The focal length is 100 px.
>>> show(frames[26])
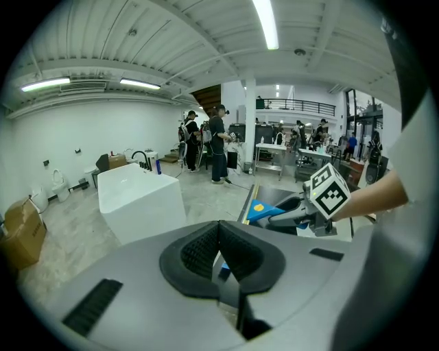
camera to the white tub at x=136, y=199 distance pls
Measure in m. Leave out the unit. 0.69
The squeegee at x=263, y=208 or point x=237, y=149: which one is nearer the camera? squeegee at x=263, y=208
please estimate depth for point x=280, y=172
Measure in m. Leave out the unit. 2.25
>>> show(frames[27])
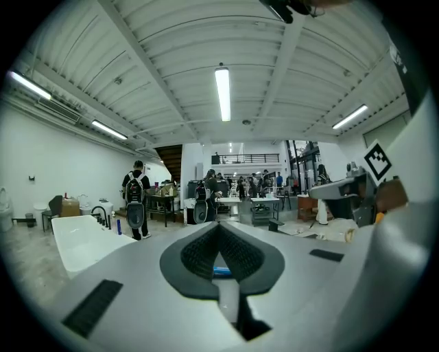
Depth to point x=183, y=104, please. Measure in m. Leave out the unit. 1.94
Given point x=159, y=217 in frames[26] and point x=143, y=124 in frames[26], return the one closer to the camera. point x=159, y=217 in frames[26]
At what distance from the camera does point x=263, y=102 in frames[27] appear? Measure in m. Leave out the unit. 1.88
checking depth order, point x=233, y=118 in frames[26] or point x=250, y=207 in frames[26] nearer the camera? point x=250, y=207 in frames[26]
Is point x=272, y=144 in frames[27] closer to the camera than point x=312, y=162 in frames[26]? no
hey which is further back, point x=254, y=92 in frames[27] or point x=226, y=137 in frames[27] point x=226, y=137 in frames[27]
